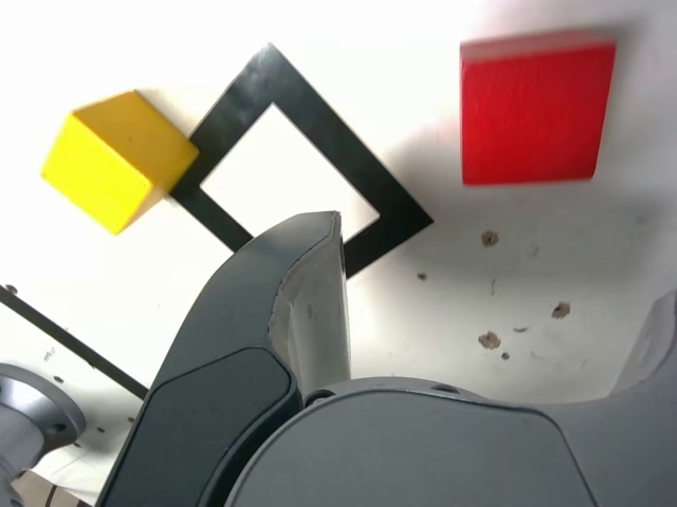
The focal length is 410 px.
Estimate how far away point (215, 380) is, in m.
0.070
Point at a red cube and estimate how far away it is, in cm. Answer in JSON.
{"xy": [537, 110], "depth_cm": 12.4}
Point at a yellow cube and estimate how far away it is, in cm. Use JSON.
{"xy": [117, 158], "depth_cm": 16.2}
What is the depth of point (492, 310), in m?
0.213
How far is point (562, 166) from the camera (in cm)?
13.3
